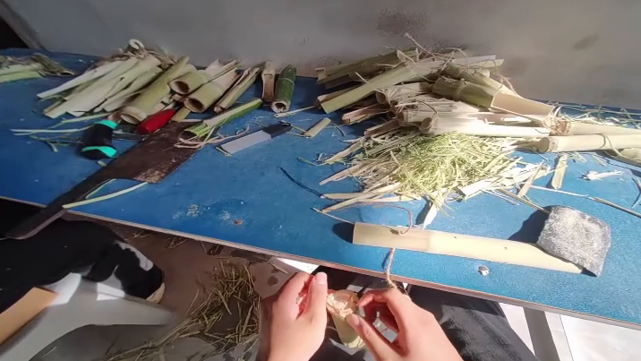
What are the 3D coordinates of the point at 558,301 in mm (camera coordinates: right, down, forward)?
(233, 156, 248)

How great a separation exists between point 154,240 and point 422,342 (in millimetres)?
1372

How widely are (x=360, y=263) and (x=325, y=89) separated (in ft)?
1.792

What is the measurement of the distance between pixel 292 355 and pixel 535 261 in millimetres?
282

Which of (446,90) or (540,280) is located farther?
(446,90)

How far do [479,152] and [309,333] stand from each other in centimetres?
41.0

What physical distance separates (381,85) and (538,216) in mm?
373

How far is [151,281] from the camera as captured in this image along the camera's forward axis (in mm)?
1029

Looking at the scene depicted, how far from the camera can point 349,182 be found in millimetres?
399

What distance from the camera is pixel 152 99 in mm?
547

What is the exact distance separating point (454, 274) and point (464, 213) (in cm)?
11.2

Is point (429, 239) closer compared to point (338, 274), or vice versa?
point (429, 239)

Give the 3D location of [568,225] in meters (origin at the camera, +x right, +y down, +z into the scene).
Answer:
(0.302, 0.071, 0.314)

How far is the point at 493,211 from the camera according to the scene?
1.142 feet

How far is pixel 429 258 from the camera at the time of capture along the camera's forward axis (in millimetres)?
295

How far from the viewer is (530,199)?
36.5 centimetres

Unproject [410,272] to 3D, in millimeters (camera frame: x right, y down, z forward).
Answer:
(95, 127, 281)

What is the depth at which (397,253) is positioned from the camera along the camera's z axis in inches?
11.81

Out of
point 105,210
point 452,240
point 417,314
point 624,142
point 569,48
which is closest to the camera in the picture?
point 417,314

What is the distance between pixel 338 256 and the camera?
303 mm

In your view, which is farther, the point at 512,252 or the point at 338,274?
the point at 338,274

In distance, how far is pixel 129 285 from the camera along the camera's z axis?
3.076 ft

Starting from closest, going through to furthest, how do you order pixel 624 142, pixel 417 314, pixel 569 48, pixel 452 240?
pixel 417 314, pixel 452 240, pixel 624 142, pixel 569 48
